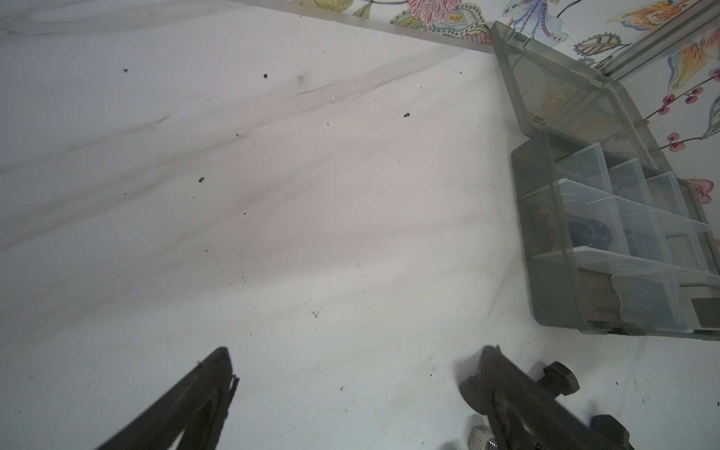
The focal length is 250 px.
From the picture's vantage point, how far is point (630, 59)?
19.29 inches

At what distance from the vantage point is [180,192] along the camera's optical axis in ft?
0.591

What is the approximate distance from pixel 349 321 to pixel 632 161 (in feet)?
1.263

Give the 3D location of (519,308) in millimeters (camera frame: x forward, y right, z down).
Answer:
(255, 166, 85)

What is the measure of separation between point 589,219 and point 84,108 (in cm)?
46.0

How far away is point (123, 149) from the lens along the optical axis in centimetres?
17.6

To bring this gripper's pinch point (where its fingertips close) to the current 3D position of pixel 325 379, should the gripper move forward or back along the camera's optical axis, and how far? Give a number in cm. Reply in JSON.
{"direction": "forward", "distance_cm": 8.4}

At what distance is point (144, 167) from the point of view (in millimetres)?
177

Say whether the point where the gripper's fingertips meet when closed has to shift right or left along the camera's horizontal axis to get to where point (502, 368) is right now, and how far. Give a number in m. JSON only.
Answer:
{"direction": "right", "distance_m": 0.047}

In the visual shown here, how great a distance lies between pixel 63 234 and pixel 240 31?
203mm

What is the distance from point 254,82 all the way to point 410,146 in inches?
6.25

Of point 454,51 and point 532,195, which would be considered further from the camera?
point 454,51

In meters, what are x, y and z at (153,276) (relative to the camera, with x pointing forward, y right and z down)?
(0.162, -0.130, 0.035)

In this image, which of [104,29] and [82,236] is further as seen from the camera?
[104,29]

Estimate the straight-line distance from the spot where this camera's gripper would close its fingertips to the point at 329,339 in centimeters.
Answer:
10.0

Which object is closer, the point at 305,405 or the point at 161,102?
the point at 305,405

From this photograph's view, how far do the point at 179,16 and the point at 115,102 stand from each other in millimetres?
94

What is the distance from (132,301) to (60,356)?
0.123ft

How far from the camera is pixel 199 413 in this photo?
0.077 m

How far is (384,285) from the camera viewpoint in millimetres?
213

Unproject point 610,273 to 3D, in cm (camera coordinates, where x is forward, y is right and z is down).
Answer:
(30.2, 30.5, 6.1)

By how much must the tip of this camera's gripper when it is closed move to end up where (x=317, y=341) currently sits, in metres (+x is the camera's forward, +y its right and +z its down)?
(0.089, -0.029, 0.033)

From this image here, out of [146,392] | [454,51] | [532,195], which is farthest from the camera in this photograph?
[454,51]

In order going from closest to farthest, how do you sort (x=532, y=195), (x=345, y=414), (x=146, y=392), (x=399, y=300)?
1. (x=146, y=392)
2. (x=345, y=414)
3. (x=399, y=300)
4. (x=532, y=195)

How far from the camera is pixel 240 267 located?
180 mm

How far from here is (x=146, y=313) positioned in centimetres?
15.6

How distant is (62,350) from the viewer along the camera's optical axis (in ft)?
0.456
